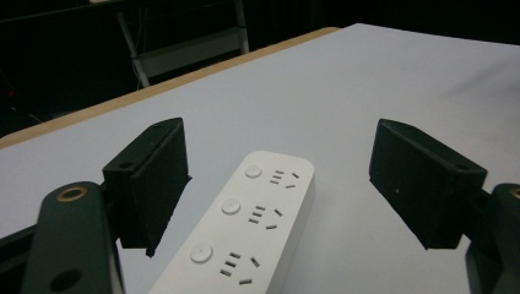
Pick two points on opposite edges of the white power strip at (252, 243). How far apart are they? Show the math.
Actual size: about 7.6 cm
Opposite edges: (207, 211), (288, 268)
Apparent size = sqrt((288 - 207)^2 + (268 - 211)^2) = 99 px
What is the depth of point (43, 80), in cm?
152.5
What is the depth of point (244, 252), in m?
0.18
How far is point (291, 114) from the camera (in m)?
0.38
